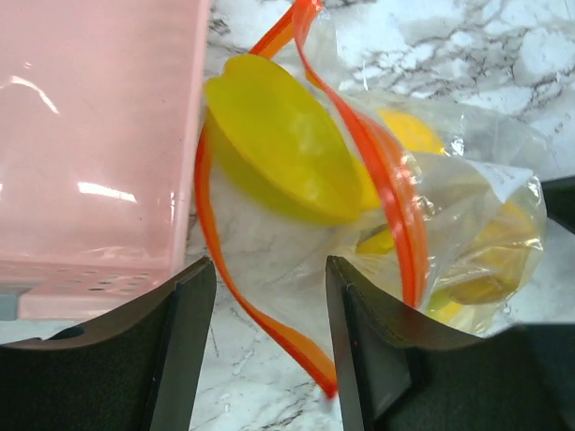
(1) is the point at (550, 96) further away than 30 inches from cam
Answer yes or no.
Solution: no
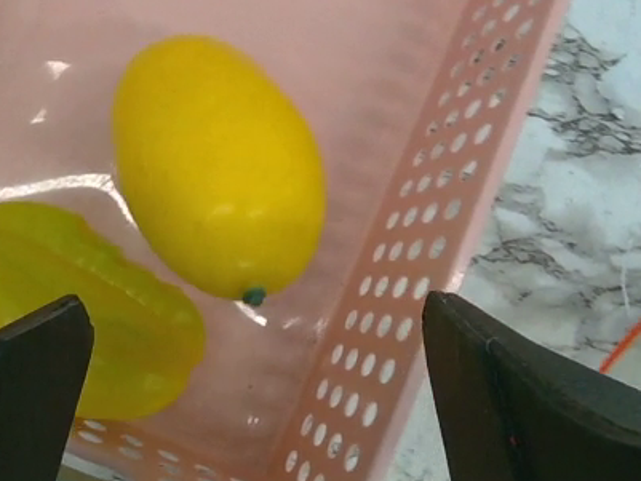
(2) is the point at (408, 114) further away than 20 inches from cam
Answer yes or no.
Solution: no
